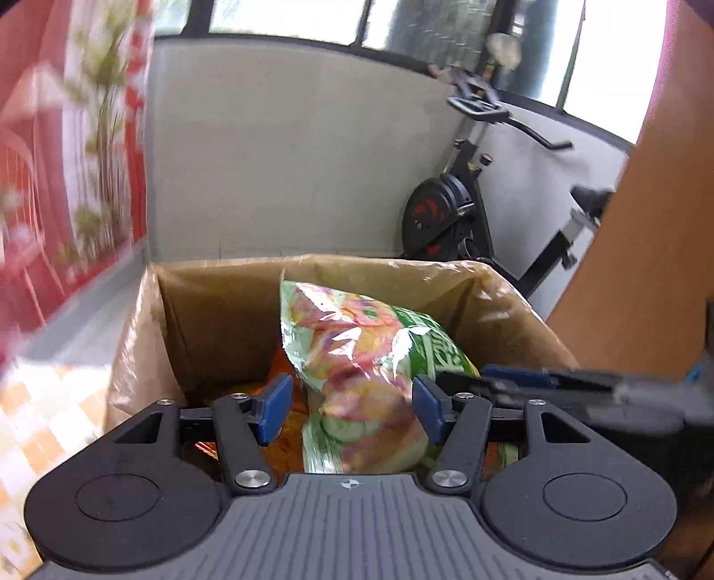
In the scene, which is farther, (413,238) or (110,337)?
(413,238)

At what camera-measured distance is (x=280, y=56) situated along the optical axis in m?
0.949

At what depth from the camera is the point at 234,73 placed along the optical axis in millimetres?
929

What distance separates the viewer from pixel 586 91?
85.5 centimetres

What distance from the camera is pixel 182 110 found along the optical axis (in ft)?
3.049

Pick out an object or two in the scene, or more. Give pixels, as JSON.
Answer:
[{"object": "orange packs", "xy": [289, 424]}]

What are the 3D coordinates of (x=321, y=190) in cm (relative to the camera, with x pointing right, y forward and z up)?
(-12.0, 133.9, 44.9)

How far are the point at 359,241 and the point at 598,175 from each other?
3.552ft

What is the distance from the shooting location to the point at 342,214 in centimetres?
144.4

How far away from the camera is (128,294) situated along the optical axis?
101.1cm

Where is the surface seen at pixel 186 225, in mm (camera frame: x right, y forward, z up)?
(-650, 1189, 288)

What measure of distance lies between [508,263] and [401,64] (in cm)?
97.0

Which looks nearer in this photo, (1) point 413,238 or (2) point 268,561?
(2) point 268,561

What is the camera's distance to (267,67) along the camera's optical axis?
95.7 centimetres

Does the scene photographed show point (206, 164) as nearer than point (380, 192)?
Yes

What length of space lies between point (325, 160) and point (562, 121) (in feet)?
3.148

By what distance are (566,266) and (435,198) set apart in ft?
1.893

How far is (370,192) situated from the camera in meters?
1.426
